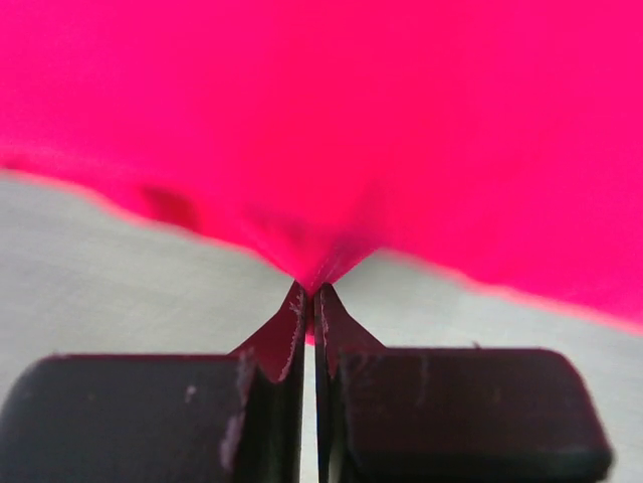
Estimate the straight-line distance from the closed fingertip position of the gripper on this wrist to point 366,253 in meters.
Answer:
0.025

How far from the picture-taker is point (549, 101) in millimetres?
122

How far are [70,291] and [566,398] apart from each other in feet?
0.683

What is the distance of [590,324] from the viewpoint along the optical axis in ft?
0.494

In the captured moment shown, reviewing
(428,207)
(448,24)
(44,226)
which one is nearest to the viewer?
(448,24)

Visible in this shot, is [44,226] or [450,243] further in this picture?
[44,226]

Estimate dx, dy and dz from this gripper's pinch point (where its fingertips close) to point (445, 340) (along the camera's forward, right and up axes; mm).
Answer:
(15, 55, -22)

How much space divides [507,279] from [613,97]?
2.63 inches

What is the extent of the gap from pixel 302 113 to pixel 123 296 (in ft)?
0.398

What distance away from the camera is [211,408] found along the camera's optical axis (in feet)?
0.102

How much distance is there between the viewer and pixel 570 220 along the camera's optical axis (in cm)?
13.5

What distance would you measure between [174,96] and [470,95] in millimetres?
98

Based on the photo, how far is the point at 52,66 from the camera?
13.8 centimetres

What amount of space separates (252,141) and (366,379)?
0.118m

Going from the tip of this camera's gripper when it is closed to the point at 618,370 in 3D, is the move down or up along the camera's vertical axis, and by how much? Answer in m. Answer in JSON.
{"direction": "down", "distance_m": 0.033}

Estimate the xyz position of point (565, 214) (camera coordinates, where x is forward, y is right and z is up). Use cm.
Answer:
(13.4, 8.3, 1.0)

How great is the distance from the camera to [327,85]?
0.411 ft

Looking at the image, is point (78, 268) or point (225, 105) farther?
point (78, 268)

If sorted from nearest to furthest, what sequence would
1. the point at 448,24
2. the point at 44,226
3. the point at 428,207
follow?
the point at 448,24 < the point at 428,207 < the point at 44,226

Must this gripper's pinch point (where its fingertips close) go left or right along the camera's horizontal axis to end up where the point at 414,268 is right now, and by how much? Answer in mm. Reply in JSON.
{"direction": "right", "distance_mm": 39}

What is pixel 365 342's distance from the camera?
90 mm

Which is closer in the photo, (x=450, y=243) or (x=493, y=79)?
(x=493, y=79)

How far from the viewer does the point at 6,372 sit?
0.726ft

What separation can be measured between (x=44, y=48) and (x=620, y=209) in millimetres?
205

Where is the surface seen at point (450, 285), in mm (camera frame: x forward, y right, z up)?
(153, 50, -16)

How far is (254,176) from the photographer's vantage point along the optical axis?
142 millimetres

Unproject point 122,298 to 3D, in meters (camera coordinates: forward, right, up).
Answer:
(0.183, -0.093, -0.025)
